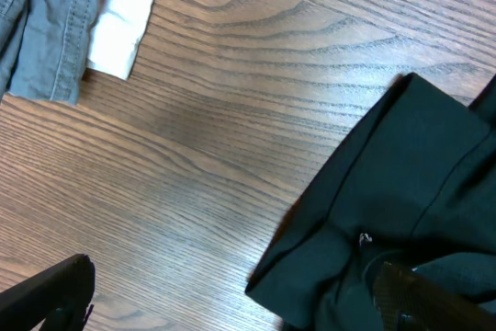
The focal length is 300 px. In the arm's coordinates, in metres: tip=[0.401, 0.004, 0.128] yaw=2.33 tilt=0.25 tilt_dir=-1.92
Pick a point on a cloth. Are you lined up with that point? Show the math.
Cloth: at (418, 184)
Spot straight below the gripper: (256, 171)
Gap right in the image ≈ 0.113 m
Gap up in the image ≈ -0.002 m
Image right, in the arm's axes = (cos(yaw), sin(yaw)) = (cos(2.33), sin(2.33)) = (-0.688, 0.725)
Image up, in the arm's axes = (-sin(yaw), cos(yaw)) = (-0.725, -0.688)
Move = gap right × image right + gap up × image up = 0.113 × (-0.688, 0.725) + (-0.002) × (-0.725, -0.688) = (-0.076, 0.083) m
New position = tip + move = (0.401, 0.004) + (-0.076, 0.083) = (0.325, 0.087) m
Length of the move = √((-0.076)² + 0.083²) = 0.113 m
Lined up (within 0.02 m)? 0.113 ≥ 0.02, so no
